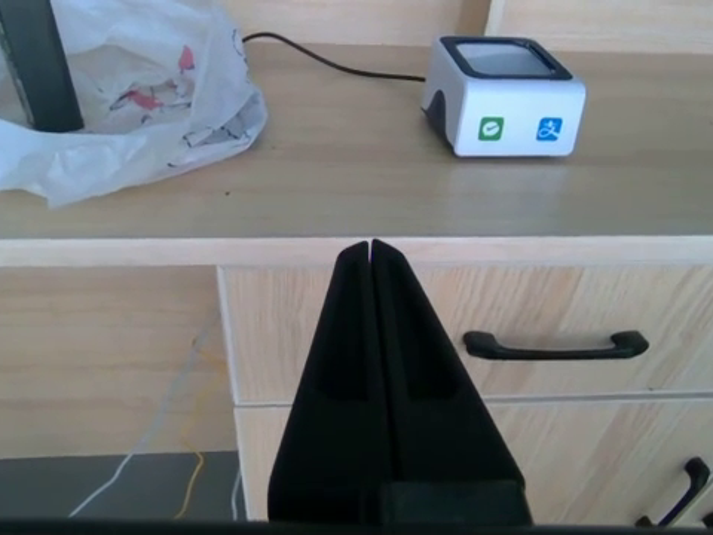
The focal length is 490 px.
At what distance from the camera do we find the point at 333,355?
3.16 inches

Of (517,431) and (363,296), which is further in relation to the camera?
(517,431)

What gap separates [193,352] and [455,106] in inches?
27.40

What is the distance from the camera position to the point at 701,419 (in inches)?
16.64

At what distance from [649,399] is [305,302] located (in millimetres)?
301

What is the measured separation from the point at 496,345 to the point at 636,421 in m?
0.18

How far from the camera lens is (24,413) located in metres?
0.94

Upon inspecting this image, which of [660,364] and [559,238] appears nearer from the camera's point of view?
[559,238]

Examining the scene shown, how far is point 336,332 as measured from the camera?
8.5cm

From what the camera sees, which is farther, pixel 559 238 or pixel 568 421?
pixel 568 421

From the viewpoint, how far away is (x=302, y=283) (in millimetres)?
302

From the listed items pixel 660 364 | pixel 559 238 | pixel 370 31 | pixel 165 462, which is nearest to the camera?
pixel 559 238

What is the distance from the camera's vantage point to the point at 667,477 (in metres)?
0.47

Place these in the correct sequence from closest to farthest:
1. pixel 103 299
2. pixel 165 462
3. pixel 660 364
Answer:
pixel 660 364
pixel 103 299
pixel 165 462

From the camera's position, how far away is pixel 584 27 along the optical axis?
64.5 centimetres

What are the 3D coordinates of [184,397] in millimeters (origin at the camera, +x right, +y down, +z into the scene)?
(-352, 265, 952)

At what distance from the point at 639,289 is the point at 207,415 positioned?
878 mm

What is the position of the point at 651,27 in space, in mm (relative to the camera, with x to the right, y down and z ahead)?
(385, -315, 653)

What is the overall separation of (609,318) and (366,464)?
0.33 metres

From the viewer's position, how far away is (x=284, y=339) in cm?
32.6

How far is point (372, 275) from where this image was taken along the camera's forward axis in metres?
0.10

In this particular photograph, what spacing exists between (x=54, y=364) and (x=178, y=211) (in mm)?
785

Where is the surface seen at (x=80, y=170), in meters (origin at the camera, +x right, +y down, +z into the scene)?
(-0.131, -0.046, 0.221)
